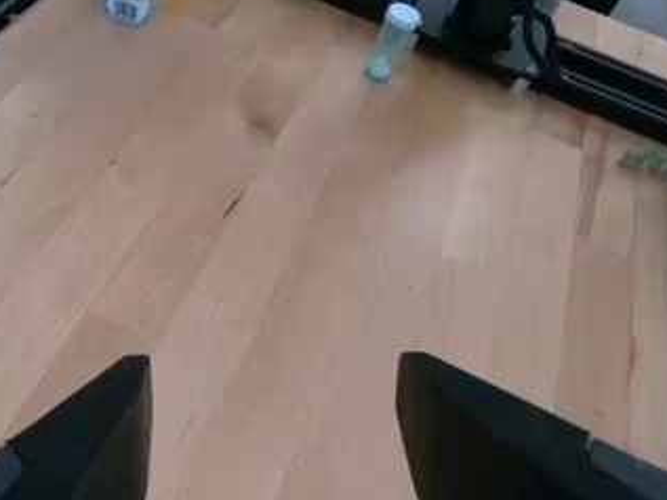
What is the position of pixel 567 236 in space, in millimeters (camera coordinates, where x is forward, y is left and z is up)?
(559, -175, 10)

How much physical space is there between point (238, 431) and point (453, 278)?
0.653ft

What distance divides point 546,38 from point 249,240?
363 mm

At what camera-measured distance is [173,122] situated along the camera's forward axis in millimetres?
504

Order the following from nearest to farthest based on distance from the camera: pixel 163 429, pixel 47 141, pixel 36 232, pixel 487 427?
1. pixel 487 427
2. pixel 163 429
3. pixel 36 232
4. pixel 47 141

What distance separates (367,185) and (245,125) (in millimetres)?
104

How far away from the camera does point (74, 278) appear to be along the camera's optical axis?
39.5 centimetres

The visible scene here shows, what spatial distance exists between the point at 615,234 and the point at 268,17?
1.132ft

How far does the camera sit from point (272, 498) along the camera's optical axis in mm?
353

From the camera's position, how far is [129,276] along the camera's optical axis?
408 millimetres

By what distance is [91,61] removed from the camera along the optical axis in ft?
1.701

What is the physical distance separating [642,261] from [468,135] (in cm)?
16.6

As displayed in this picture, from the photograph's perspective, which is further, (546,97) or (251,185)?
(546,97)

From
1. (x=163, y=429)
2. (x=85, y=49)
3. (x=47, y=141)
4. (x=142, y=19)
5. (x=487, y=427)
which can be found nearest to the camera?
(x=487, y=427)

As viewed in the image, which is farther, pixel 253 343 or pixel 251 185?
pixel 251 185

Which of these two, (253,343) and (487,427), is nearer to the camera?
(487,427)

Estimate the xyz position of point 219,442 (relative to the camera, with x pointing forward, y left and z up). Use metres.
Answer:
(0.362, 0.062, -0.104)

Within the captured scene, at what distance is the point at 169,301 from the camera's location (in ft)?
1.332

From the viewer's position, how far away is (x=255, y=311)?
42.2 centimetres

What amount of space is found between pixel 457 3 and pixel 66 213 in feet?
1.371

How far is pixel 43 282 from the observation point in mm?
385

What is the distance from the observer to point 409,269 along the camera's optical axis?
48.5 cm

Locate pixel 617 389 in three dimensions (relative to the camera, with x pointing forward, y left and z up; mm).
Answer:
(478, -182, -92)
